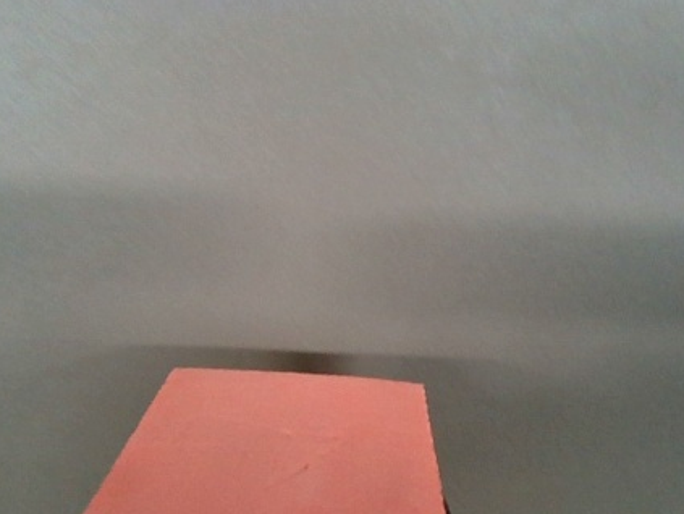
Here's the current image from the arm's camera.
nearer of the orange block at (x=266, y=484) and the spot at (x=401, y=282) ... orange block at (x=266, y=484)
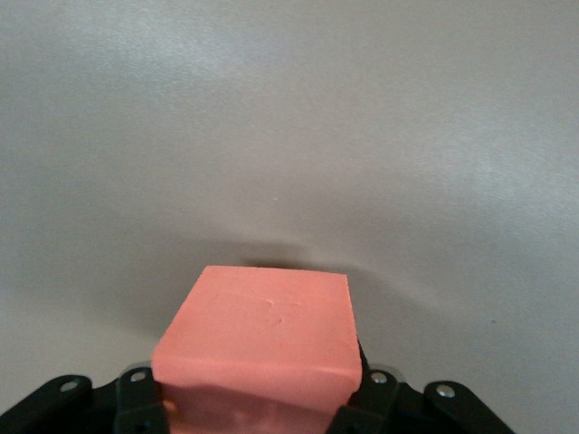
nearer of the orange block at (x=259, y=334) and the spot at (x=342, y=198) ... orange block at (x=259, y=334)
